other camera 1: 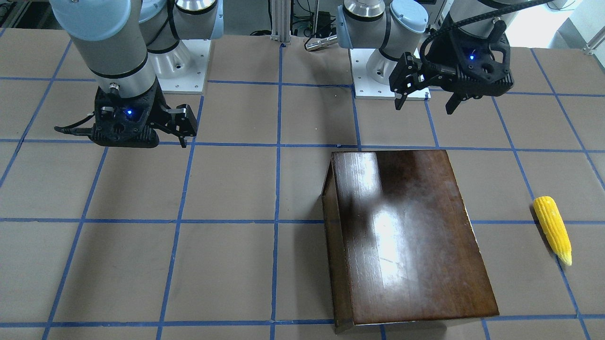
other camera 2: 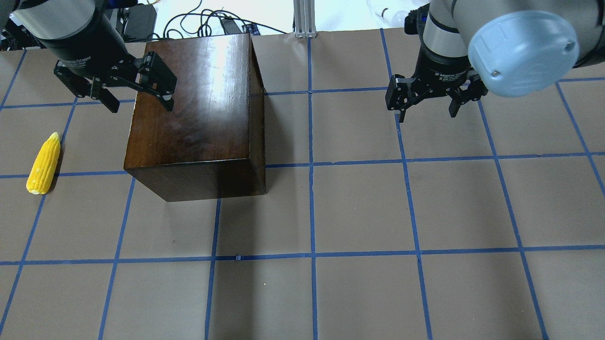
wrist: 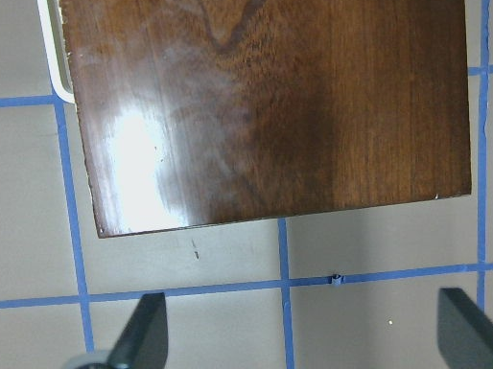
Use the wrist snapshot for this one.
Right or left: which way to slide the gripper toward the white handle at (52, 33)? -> left
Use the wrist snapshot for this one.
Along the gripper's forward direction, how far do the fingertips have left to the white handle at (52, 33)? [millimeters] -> 185
